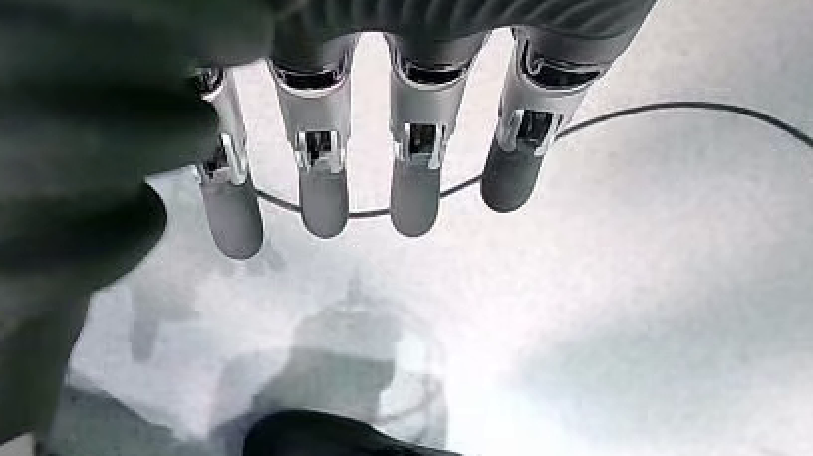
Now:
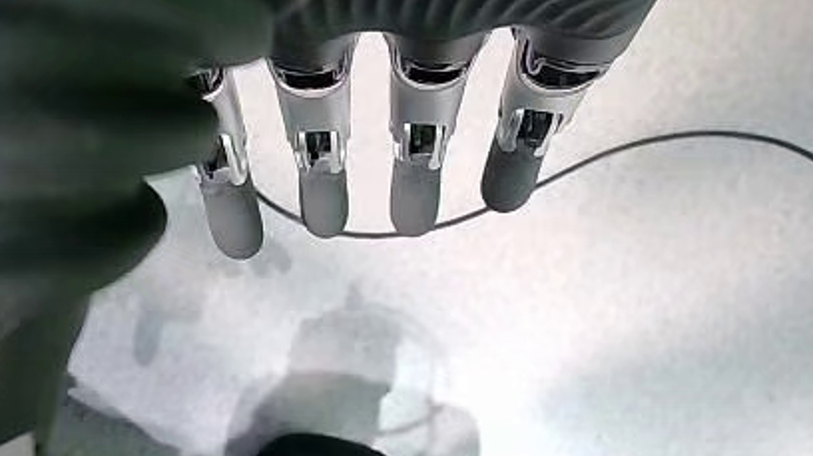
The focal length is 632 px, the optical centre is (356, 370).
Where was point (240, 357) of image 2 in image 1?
[235, 344]
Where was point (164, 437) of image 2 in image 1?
[156, 418]
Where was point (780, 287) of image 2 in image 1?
[750, 252]
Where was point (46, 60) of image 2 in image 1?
on the gripper
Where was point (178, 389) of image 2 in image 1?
[171, 371]
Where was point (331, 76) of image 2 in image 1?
on the gripper
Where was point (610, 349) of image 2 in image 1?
[588, 318]
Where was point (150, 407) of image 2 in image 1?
[144, 389]
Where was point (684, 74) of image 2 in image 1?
[651, 48]
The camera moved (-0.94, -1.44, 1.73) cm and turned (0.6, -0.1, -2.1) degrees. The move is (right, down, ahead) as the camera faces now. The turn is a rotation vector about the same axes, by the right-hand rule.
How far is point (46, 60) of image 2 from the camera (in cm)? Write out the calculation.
In image 1: it moves with the camera, so can't triangulate
Depth by eye ≈ 4.0 cm
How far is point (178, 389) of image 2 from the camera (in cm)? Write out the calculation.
In image 1: (171, 371)
Lens distortion: small
With the camera's turn undone = (171, 371) rotated by (-0.6, 0.1, 2.1) degrees = (172, 371)
Shift in y = 371 - 389 = -18 px
Pixels from centre = 371 - 370 = 1 px
Depth = (focal length * move down - pixels from centre * move ahead) / shift = (632 * (-1.44) - 1 * 1.73) / (-18) = (-910.08 - 1.73) / (-18) = -911.81 / (-18) = 50.7 cm
